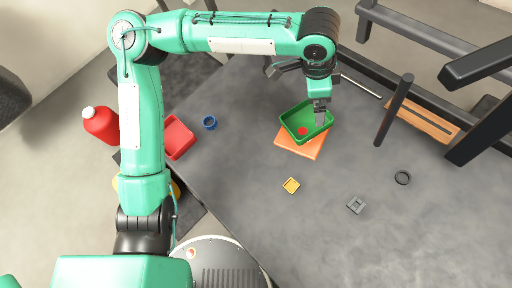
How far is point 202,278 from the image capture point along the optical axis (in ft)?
3.916

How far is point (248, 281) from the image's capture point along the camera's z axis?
1154 mm

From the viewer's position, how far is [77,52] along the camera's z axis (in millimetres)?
2225

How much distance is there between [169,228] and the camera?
64.1cm

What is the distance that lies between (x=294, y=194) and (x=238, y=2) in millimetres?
2027

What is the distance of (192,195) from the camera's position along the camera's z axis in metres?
1.642

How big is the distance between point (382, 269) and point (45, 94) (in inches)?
104.16

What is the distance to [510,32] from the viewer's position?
5.551ft

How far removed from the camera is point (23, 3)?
181.7 cm

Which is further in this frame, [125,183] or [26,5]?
[26,5]

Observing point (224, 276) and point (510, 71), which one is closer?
point (510, 71)

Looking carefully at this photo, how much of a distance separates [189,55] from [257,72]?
21.48 inches

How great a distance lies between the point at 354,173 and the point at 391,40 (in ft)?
4.877

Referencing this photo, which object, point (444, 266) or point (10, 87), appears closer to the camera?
point (444, 266)

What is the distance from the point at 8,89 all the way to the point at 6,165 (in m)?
0.737

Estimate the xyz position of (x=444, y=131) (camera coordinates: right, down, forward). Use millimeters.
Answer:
(473, -31, 699)

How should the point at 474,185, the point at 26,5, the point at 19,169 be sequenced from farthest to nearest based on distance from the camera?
the point at 19,169 > the point at 26,5 > the point at 474,185

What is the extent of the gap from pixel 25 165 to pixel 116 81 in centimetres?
125.8

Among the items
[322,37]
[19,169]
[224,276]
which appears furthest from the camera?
[19,169]

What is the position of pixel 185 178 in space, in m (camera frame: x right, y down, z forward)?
(-0.206, 0.101, 0.815)

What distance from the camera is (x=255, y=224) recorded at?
2.365 feet

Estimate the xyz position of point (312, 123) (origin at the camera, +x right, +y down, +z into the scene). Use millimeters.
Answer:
(160, -58, 791)

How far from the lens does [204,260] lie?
4.017 ft
